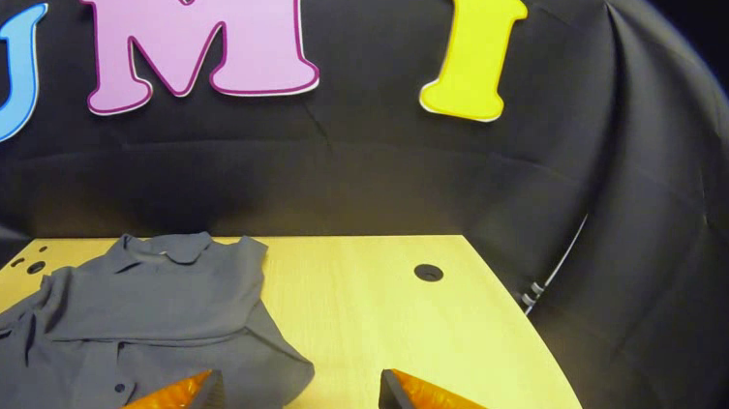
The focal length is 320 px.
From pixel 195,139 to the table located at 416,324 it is 0.48m.
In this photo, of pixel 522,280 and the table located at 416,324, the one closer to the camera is the table located at 416,324.
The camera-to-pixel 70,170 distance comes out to 0.39m.
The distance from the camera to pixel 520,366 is 0.36m.
